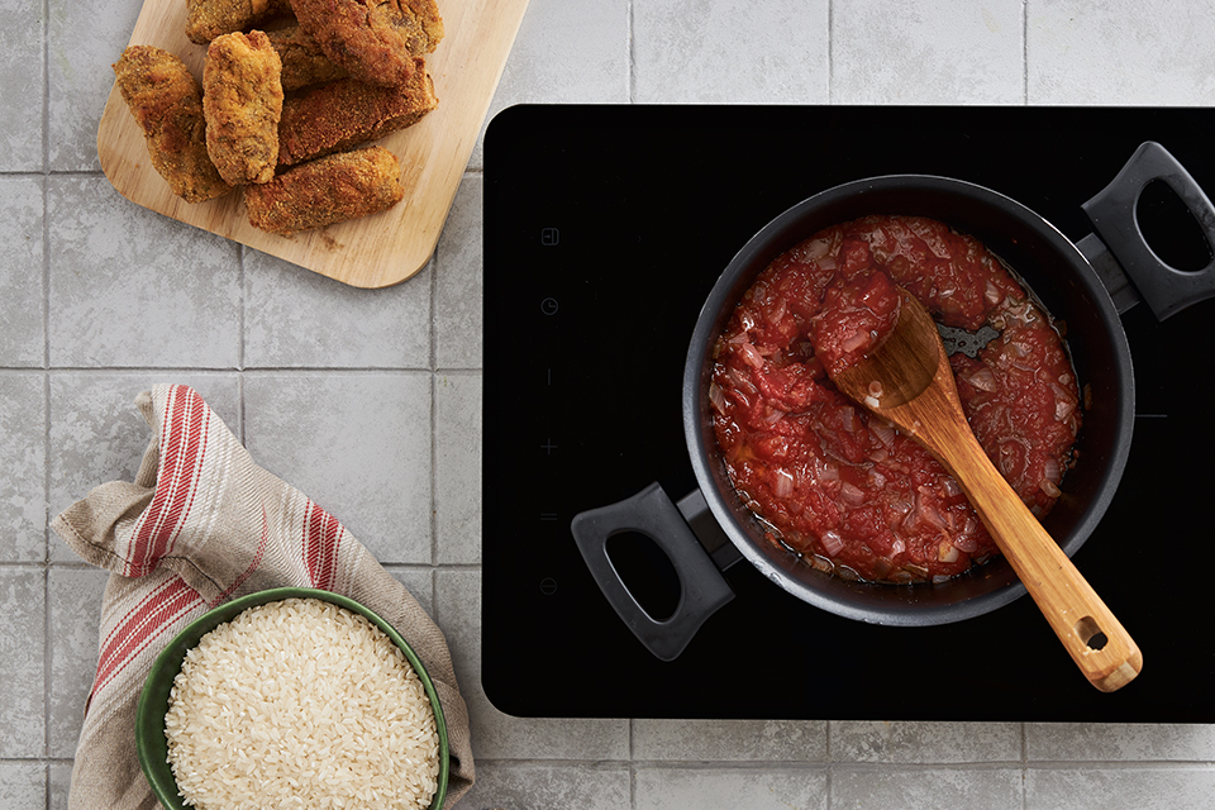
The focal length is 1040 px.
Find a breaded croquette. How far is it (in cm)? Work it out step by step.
Position in the image: (351, 115)
Opposite edges: (279, 138), (433, 90)
Size in pixels = √((433 - 279)² + (138 - 90)²) = 161 px
Real size ≈ 7.9 cm
Depth = focal length × real size / size in pixels = 1040 × 7.9 / 161 = 51.0 cm
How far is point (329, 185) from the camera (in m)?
0.511
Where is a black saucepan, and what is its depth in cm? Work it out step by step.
Position in the image: (1046, 274)
Opposite edges: (611, 603), (1210, 203)
Size in pixels = √((1210 - 611)² + (603 - 203)²) = 720 px
Real size ≈ 31.5 cm
Depth = focal length × real size / size in pixels = 1040 × 31.5 / 720 = 45.5 cm
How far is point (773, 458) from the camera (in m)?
0.461
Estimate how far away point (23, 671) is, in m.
0.552
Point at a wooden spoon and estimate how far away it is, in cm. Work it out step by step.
Position in the image: (1000, 509)
Opposite edges: (885, 342), (1127, 682)
Size in pixels = √((1127 - 885)² + (682 - 342)²) = 417 px
Real size ≈ 17.8 cm
Depth = focal length × real size / size in pixels = 1040 × 17.8 / 417 = 44.4 cm
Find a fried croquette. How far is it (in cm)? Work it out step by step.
Position in the image: (168, 119)
Opposite edges: (136, 46), (205, 199)
Size in pixels = √((205 - 136)² + (199 - 46)²) = 168 px
Real size ≈ 8.2 cm
Depth = focal length × real size / size in pixels = 1040 × 8.2 / 168 = 50.8 cm
